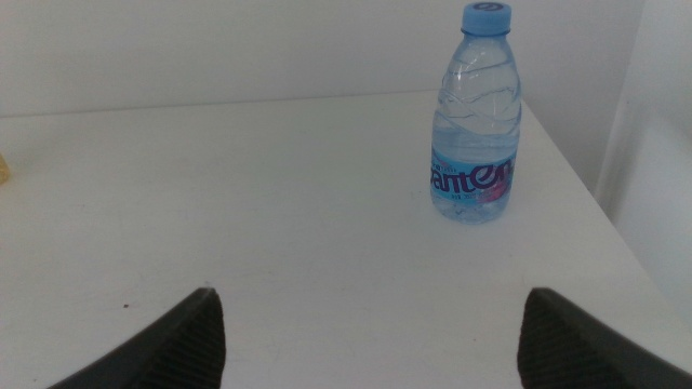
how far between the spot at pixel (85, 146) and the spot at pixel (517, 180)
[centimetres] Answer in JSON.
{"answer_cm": 46.8}

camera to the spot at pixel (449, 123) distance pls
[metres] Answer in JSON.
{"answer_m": 0.370}

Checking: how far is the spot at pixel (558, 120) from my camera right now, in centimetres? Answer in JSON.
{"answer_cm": 66.8}

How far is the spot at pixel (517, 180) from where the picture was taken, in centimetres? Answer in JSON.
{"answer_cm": 45.7}

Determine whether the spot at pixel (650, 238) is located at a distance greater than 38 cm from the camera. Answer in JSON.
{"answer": true}

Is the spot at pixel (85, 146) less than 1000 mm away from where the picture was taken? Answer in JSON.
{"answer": true}

